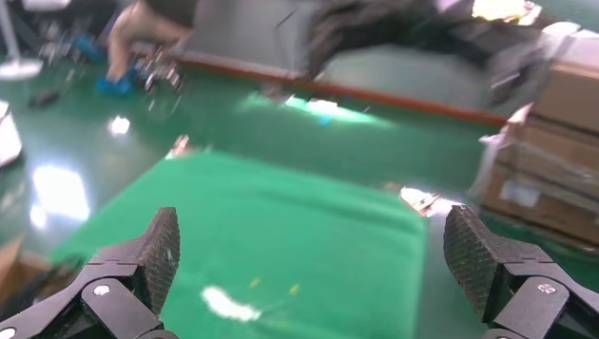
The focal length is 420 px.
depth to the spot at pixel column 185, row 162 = 0.94 meters
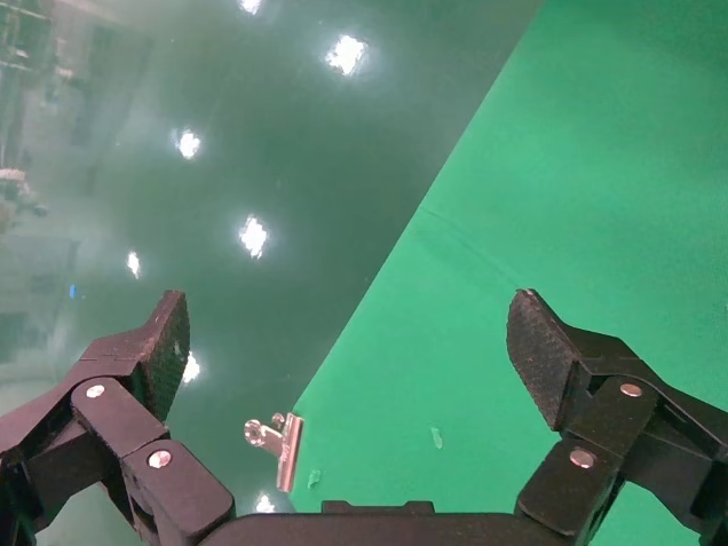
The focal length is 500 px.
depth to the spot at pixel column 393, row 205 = 0.40 meters
